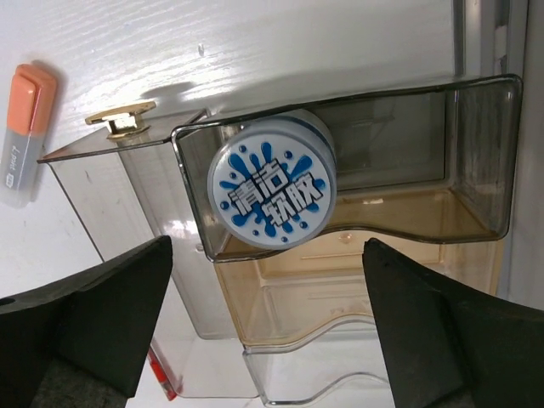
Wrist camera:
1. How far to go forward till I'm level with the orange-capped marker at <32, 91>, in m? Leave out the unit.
0.109
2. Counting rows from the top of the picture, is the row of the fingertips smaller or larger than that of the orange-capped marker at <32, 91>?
Larger
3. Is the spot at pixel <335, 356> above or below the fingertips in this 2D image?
Below
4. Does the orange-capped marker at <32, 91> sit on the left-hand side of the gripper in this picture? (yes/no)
Yes
